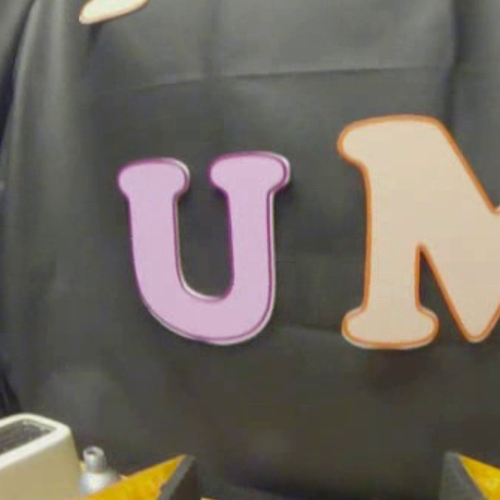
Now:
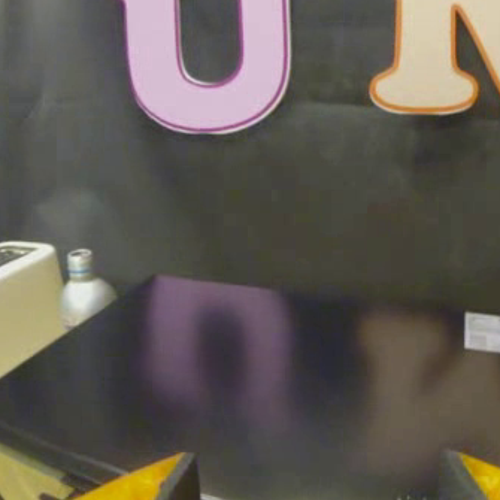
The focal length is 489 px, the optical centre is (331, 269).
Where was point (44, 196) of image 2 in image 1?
[59, 367]
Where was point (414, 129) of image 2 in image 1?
[383, 354]
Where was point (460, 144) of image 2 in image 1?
[425, 365]
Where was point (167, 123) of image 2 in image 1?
[170, 325]
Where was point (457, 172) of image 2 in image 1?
[422, 387]
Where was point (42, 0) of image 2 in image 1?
[54, 180]
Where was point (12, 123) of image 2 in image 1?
[30, 294]
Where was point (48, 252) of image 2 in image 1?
[66, 434]
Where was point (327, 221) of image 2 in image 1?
[309, 422]
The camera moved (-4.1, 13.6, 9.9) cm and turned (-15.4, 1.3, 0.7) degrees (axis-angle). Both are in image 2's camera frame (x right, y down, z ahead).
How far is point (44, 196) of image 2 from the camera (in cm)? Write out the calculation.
Same point in image 1: (59, 367)
Lens distortion: too large to triangulate
Depth by eye ≈ 72.2 cm
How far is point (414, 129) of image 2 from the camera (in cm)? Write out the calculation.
Same point in image 1: (383, 354)
Lens distortion: too large to triangulate
Depth by eye ≈ 54.5 cm
